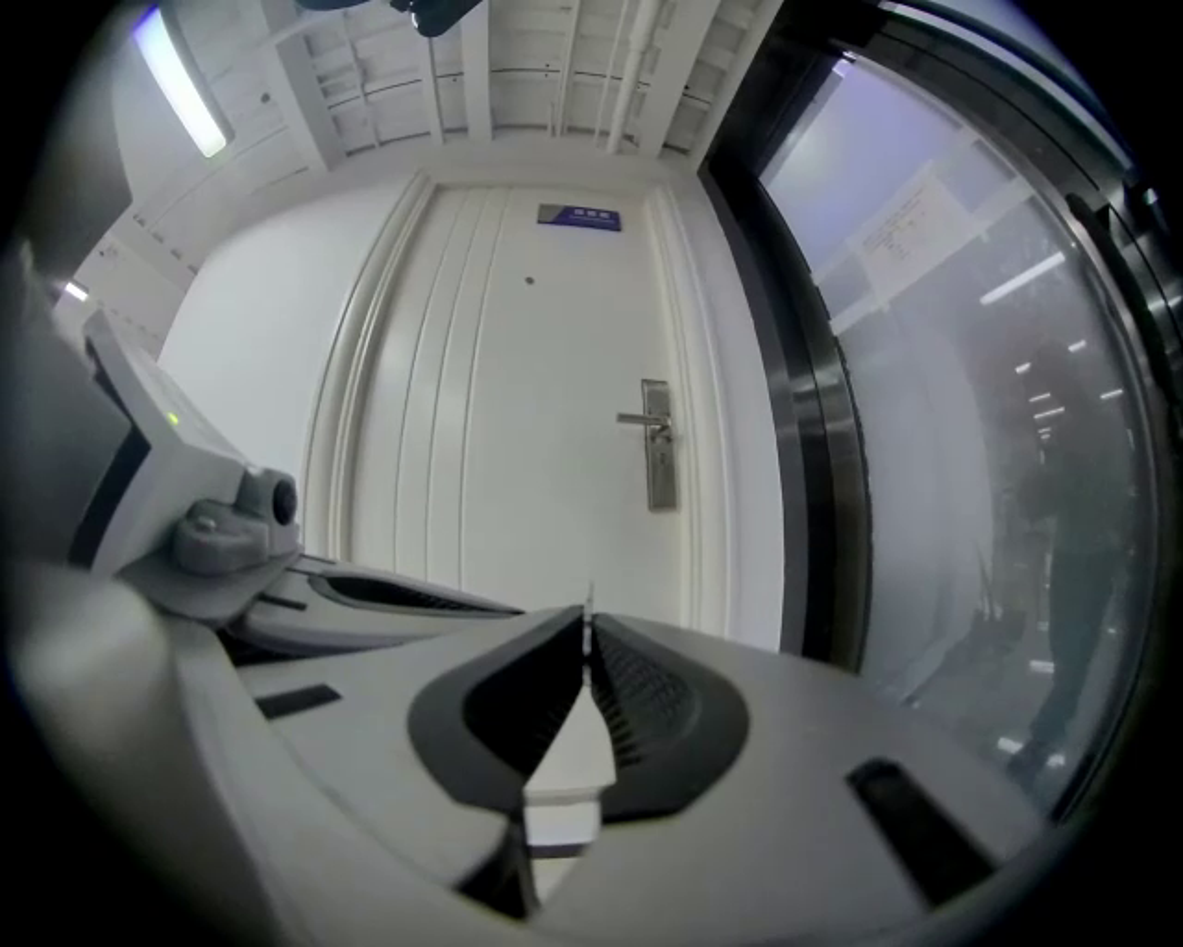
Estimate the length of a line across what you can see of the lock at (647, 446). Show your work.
Actual span ≈ 32.1 cm
Edges: (642, 382), (653, 511)
Apparent span = sqrt((653 - 642)^2 + (511 - 382)^2) = 129 px
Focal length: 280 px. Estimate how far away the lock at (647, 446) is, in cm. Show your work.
Distance from the camera = focal length * actual span / apparent span = 280 * 32.1 / 129 = 69.7 cm
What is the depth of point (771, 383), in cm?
71.4
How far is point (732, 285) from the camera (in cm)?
76.5
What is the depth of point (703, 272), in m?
0.741
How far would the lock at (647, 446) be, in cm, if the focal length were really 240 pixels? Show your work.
Distance from the camera = focal length * actual span / apparent span = 240 * 32.1 / 129 = 59.7 cm
